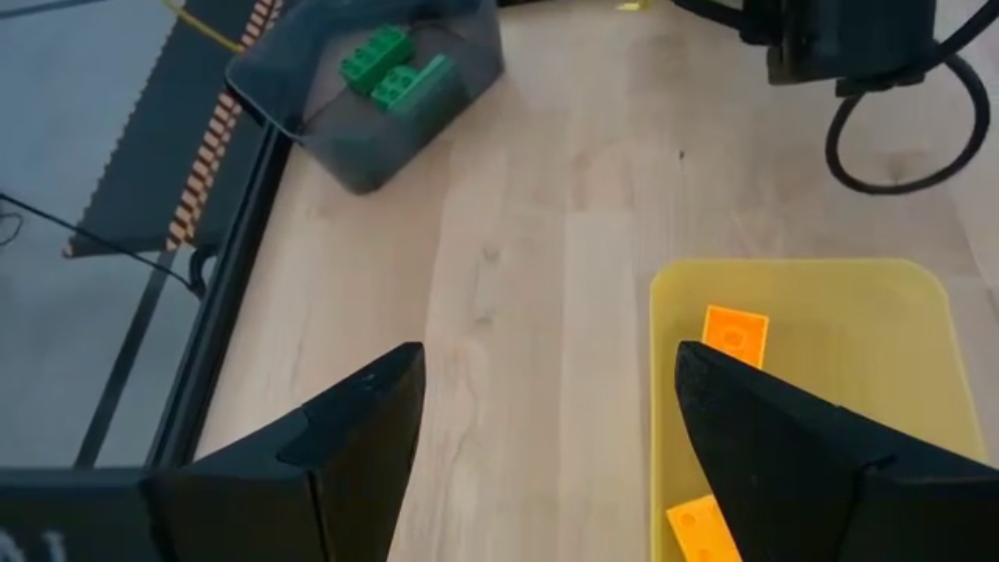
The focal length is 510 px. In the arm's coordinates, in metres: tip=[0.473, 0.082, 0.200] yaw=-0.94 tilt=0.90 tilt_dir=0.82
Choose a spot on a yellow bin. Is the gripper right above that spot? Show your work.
Yellow bin: at (862, 344)
Spot straight below the gripper: (605, 496)
Gap right in the image ~ 0.145 m
Gap up in the image ~ 0.070 m
Image right, in the arm's axes = (cos(yaw), sin(yaw)) = (cos(-0.94), sin(-0.94)) = (0.590, -0.808)
Image up, in the arm's axes = (-sin(yaw), cos(yaw)) = (0.808, 0.590)
Move = gap right * image right + gap up * image up = 0.145 * (0.590, -0.808) + 0.070 * (0.808, 0.590) = (0.142, -0.076) m
New position = tip + move = (0.473, 0.082) + (0.142, -0.076) = (0.615, 0.006) m
Distance to move = sqrt(0.142**2 + (-0.076)**2) = 0.161 m
Lined up (within 0.02 m)? 0.161 >= 0.02, so no
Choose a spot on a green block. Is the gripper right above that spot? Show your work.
Green block: at (383, 53)
Spot straight below the gripper: (605, 496)
Gap right in the image ~ -0.151 m
Gap up in the image ~ 0.348 m
Image right, in the arm's axes = (cos(yaw), sin(yaw)) = (cos(-0.94), sin(-0.94)) = (0.590, -0.808)
Image up, in the arm's axes = (-sin(yaw), cos(yaw)) = (0.808, 0.590)
Move = gap right * image right + gap up * image up = -0.151 * (0.590, -0.808) + 0.348 * (0.808, 0.590) = (0.192, 0.327) m
New position = tip + move = (0.473, 0.082) + (0.192, 0.327) = (0.665, 0.409) m
Distance to move = sqrt(0.192**2 + 0.327**2) = 0.379 m
Lined up (within 0.02 m)? 0.379 >= 0.02, so no
